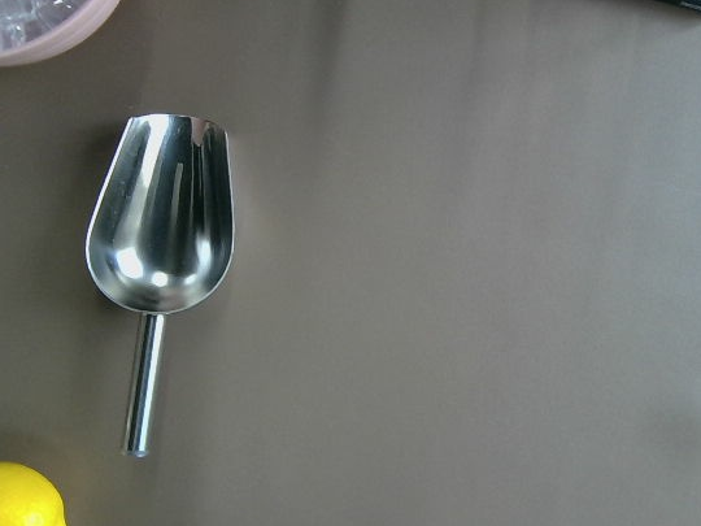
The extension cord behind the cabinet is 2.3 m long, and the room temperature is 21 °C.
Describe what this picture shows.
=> A shiny metal scoop lies on a plain surface, with part of a round yellow object at the bottom left, part of a pink-rimmed container at the top left, and a bit of something dark at the top right.
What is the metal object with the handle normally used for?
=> It is normally used for scooping up loose things such as ice or dry food.
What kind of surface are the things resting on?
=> They are resting on a plain, smooth grey-brown surface.
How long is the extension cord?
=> 2.3 m
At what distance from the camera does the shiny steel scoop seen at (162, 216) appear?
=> 42.3 cm.
